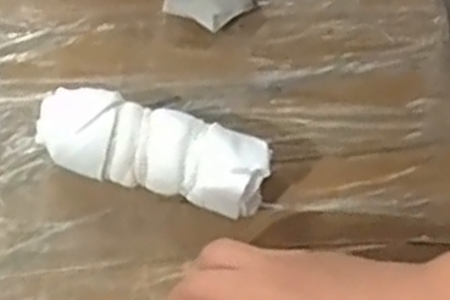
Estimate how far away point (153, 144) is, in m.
0.411
